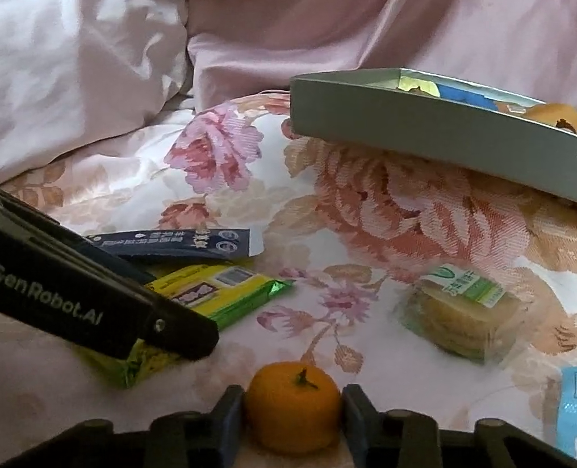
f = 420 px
distant one of the surface at column 382, row 341, the surface at column 148, row 47: The surface at column 148, row 47
distant one of the surface at column 312, row 219, the surface at column 82, row 390: The surface at column 312, row 219
distant one of the surface at column 176, row 387, the surface at column 473, row 150: The surface at column 473, row 150
d(the surface at column 473, row 150, the surface at column 176, row 387): 18.4 centimetres
distance the surface at column 312, row 219 to the surface at column 267, row 129: 8.7 centimetres
true distance the surface at column 148, row 47 to the surface at column 382, row 341: 36.2 centimetres
lens-to-surface at column 267, row 129 distance: 31.3 centimetres
